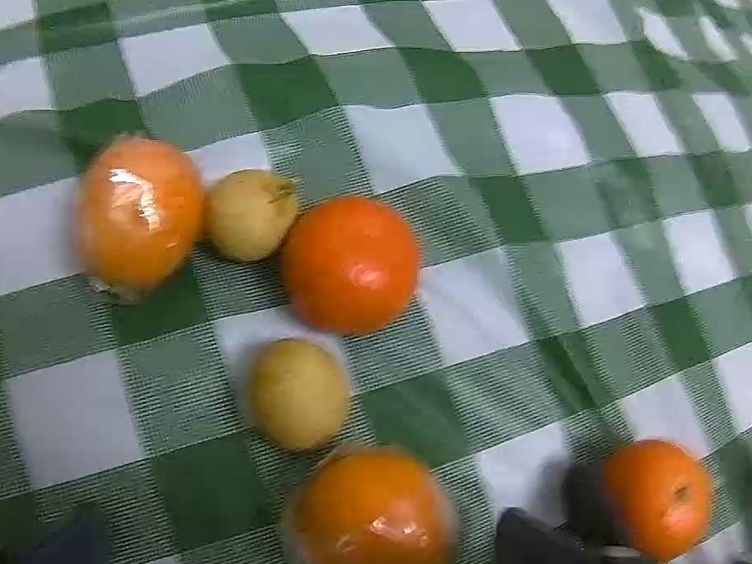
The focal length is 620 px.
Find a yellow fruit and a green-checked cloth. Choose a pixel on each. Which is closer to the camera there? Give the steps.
Yellow fruit: at (298, 382), depth ≈ 15.0 cm
Green-checked cloth: at (622, 62), depth ≈ 22.4 cm
Compare the depths: 15.0 < 22.4
Closer: yellow fruit
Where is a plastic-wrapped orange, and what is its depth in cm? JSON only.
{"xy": [142, 195], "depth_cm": 14.7}
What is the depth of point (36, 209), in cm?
16.7
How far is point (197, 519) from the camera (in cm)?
15.4
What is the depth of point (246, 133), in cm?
18.3
